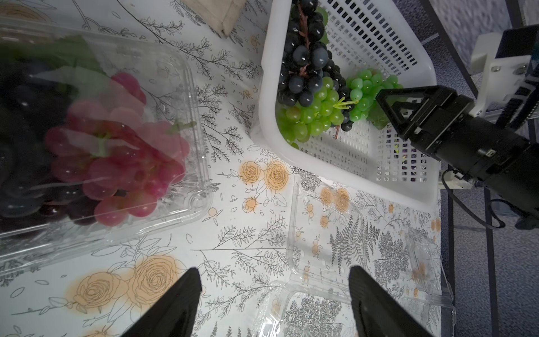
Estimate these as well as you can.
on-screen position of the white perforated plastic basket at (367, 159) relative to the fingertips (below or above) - above
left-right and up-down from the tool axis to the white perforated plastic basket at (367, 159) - right by 19cm; down by 7cm
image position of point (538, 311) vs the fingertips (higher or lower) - lower
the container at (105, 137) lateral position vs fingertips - left by 10cm
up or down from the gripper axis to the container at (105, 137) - up
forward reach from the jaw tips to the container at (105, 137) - 5cm
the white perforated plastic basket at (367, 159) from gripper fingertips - 35cm
